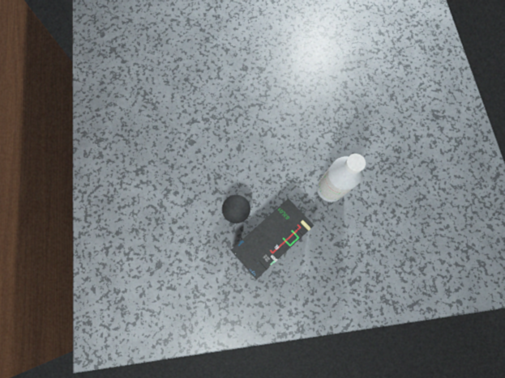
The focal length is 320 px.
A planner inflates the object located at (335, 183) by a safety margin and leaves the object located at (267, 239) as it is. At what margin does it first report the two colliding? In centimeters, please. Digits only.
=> 6.8
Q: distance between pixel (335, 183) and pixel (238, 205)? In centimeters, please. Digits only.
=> 18.0
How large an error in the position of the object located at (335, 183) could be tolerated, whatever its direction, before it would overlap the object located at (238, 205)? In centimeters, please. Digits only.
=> 14.6
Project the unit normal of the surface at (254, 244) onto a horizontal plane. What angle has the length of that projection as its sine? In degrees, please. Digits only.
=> 0
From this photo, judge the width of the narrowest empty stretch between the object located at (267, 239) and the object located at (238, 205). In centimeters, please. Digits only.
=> 2.7
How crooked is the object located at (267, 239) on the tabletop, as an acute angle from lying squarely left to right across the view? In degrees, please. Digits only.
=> 42
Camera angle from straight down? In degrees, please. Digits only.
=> 16
